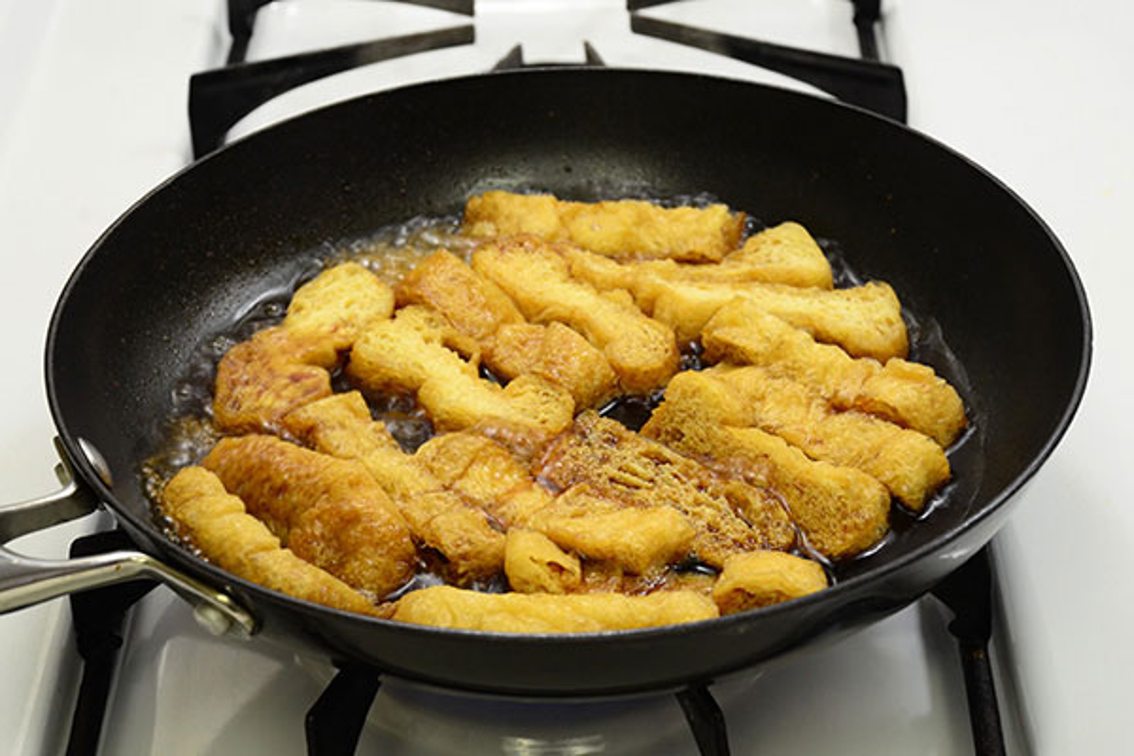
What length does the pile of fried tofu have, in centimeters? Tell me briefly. About 21.8 cm, I think.
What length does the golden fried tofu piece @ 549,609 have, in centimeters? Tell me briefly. Maybe 7.6 cm.
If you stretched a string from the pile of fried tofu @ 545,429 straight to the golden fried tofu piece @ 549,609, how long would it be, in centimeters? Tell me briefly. Somewhere around 8.6 cm.
